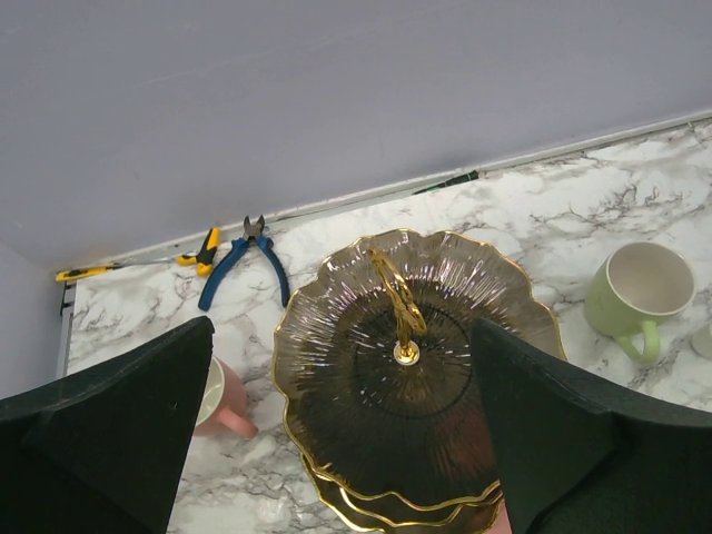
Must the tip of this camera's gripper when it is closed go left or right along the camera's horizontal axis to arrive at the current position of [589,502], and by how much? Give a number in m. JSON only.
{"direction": "right", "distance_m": 0.046}

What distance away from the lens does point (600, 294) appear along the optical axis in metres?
0.45

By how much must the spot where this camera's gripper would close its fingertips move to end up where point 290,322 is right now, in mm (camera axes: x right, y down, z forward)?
(-35, 11, 117)

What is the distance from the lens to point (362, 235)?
60.3 centimetres

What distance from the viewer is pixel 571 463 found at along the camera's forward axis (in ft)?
0.26

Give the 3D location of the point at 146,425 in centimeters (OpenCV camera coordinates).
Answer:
(-5.1, 3.6, 10.3)

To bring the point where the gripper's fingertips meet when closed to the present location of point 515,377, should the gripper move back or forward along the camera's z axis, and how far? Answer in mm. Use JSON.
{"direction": "back", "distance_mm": 43}

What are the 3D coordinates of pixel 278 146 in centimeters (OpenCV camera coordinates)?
(-10.0, -15.6, 53.8)

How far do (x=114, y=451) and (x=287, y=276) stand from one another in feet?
1.64

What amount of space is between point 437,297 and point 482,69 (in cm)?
35.7

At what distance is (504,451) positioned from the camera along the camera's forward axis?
114mm

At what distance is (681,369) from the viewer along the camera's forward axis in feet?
1.55

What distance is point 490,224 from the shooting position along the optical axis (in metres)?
0.59

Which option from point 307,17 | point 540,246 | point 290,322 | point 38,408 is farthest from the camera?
point 540,246

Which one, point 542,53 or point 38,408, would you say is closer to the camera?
point 38,408

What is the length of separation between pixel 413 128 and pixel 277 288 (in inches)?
10.76

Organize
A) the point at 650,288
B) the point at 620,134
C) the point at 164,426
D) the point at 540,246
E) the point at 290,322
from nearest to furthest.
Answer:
the point at 164,426 → the point at 290,322 → the point at 650,288 → the point at 540,246 → the point at 620,134

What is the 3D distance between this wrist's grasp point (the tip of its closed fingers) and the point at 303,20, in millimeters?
376

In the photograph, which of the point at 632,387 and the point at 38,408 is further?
the point at 632,387

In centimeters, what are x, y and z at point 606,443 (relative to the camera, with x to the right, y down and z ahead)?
(3.8, 2.7, 6.7)

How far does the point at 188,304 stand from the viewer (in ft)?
1.92

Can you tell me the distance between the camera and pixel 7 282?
565 millimetres

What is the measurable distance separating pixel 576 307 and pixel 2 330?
706mm

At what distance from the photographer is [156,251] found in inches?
25.07

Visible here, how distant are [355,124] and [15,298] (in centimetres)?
50.1

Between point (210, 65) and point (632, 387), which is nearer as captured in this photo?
point (210, 65)

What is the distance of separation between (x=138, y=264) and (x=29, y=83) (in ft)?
0.90
